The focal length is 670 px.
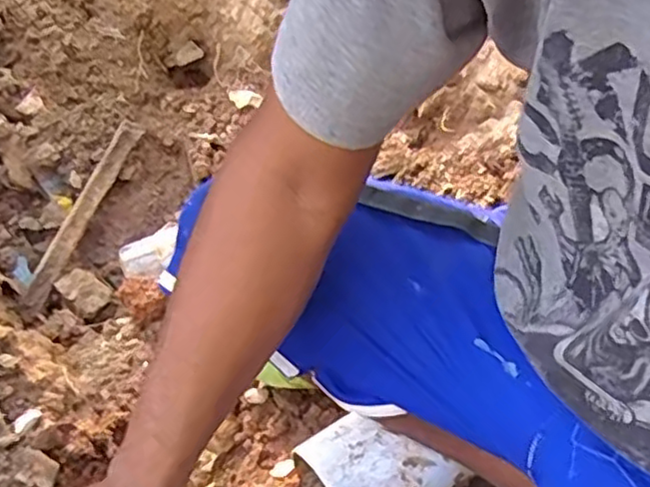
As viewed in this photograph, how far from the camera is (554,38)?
264mm

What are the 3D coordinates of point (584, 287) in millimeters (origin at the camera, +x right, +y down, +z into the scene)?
(136, 23, 353)

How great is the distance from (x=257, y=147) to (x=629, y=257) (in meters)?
0.212

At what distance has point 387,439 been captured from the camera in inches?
24.33

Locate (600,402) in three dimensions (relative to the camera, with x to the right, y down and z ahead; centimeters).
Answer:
(14.8, 8.6, 36.1)

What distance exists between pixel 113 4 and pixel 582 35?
2.978 ft

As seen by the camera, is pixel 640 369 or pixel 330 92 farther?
pixel 330 92

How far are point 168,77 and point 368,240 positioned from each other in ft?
2.134

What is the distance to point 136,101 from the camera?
100.4cm

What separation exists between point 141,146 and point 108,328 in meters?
0.284

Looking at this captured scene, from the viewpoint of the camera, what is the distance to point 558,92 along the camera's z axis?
27.8 cm

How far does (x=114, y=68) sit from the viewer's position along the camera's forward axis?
100.0 centimetres

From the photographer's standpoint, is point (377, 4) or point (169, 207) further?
point (169, 207)

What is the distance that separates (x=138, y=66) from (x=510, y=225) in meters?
0.724

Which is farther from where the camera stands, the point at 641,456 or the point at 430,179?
the point at 430,179

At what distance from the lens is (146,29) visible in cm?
102.1

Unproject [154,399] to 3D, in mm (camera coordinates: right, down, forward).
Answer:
(-110, 101, 435)

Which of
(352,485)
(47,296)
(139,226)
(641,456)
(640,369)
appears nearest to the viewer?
(640,369)

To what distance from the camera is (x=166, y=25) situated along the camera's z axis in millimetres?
1018

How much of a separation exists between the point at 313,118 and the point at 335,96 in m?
0.020

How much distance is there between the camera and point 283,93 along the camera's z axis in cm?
37.0

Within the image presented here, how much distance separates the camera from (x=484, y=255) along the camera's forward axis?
516 mm

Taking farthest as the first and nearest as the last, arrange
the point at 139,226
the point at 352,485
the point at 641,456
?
the point at 139,226, the point at 352,485, the point at 641,456
